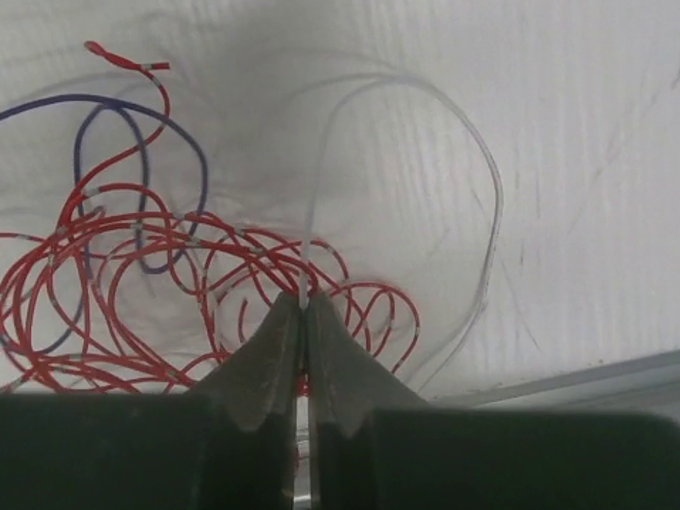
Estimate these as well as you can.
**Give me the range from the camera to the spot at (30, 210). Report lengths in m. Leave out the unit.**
0.185

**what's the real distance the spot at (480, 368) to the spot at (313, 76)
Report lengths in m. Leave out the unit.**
0.135

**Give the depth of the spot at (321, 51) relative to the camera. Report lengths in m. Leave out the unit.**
0.168

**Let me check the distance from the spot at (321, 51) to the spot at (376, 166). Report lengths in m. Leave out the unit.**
0.042

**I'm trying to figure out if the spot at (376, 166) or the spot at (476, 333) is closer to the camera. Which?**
spot at (376, 166)

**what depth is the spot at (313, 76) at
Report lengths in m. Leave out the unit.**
0.171

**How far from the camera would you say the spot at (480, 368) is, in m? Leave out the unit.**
0.230

